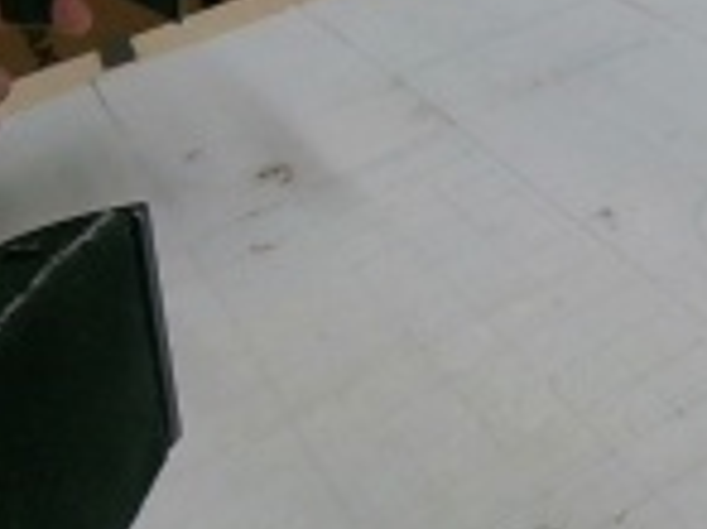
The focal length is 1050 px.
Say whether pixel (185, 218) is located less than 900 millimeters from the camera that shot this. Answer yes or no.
yes
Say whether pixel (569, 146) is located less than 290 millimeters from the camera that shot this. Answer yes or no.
no
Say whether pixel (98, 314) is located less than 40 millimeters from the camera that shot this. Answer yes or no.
no
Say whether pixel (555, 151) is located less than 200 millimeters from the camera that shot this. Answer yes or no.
no
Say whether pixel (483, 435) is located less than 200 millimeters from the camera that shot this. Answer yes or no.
no
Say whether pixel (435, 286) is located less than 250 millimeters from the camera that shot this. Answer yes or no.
no
